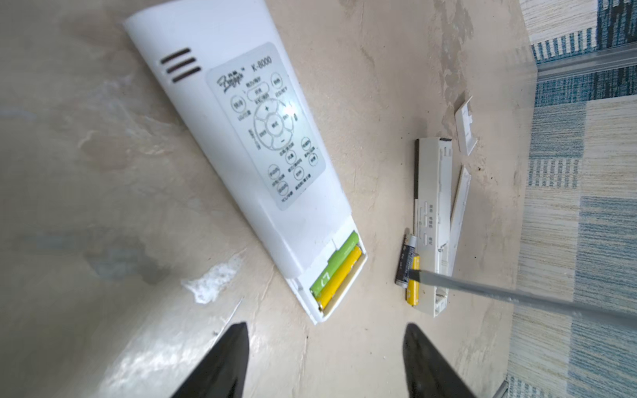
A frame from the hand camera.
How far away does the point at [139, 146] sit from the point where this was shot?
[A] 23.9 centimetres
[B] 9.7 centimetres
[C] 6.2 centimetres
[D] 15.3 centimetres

B

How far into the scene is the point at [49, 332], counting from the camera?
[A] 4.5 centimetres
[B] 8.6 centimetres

B

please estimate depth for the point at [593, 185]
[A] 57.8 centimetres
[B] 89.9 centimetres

A

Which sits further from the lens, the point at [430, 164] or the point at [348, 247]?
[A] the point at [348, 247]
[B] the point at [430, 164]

B

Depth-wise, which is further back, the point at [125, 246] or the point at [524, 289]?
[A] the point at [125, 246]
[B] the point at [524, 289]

B

